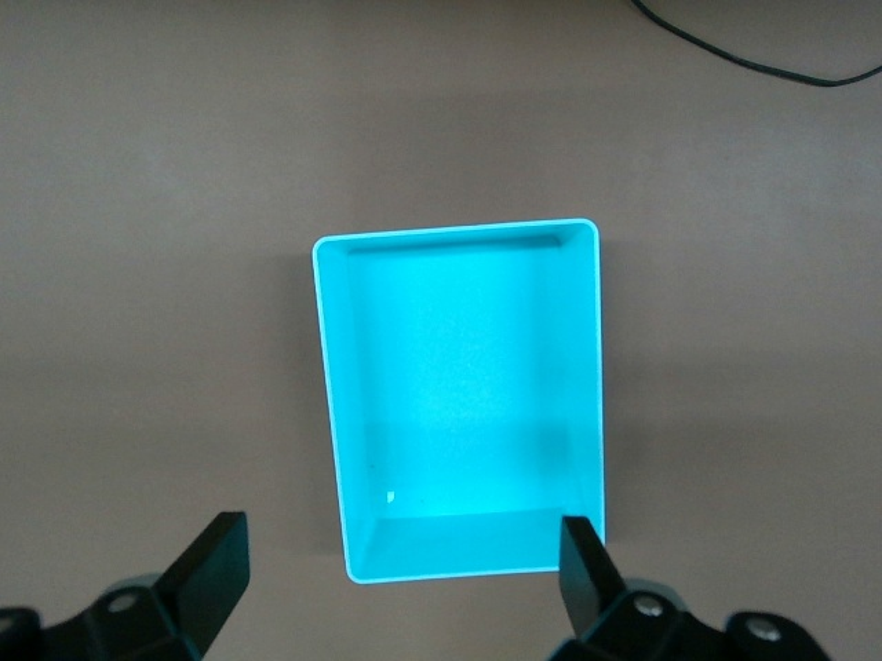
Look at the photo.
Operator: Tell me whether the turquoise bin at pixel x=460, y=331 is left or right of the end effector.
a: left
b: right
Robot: b
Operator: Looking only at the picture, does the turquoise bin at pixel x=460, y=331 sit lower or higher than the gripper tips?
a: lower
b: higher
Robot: b
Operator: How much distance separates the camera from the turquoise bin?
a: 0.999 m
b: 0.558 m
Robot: b
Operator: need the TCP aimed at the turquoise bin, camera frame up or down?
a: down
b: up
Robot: b
